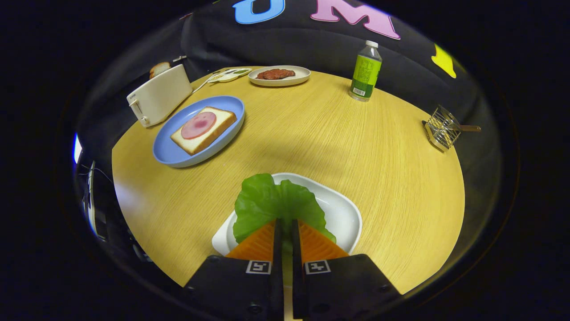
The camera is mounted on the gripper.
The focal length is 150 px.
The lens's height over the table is 7in.
